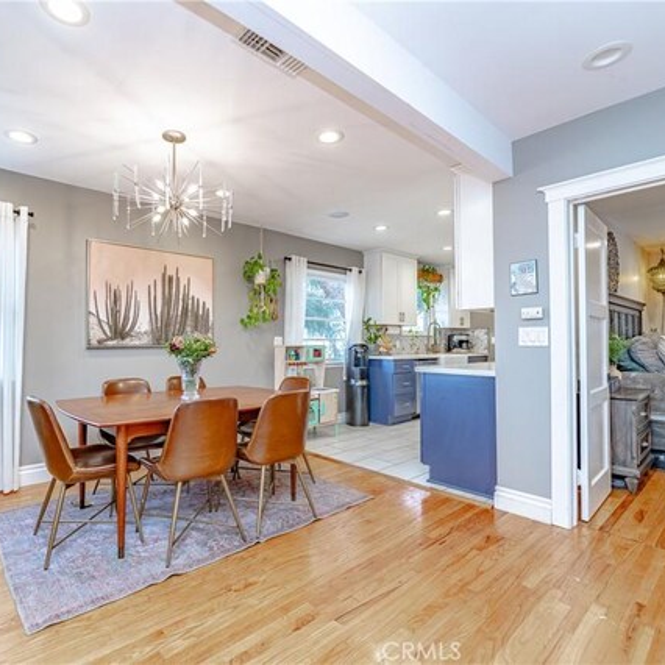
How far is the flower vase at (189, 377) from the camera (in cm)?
292.4
